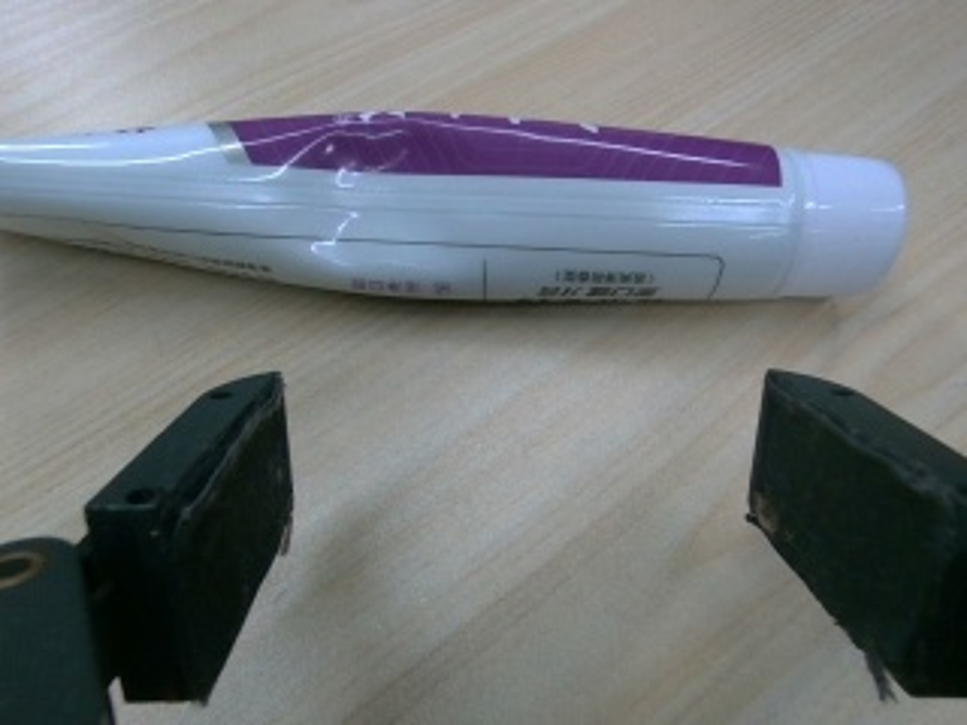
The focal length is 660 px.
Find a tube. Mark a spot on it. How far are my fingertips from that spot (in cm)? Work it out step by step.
Where the fingertips would meet: at (527, 406), depth: about 11.4 cm
Tube: at (403, 203), depth: about 12.5 cm
Forward = object depth - fingertip depth = 12.5 - 11.4 = 1.1 cm
Right of the fingertips: about -2.3 cm
Down from the fingertips: about -3.8 cm
Total distance = sqrt(forward^2 + right^2 + down^2) = sqrt(1.1^2 + (-2.3)^2 + (-3.8)^2) = 4.6 cm
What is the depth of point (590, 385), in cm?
13.3
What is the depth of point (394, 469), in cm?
12.5
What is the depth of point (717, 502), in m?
0.120
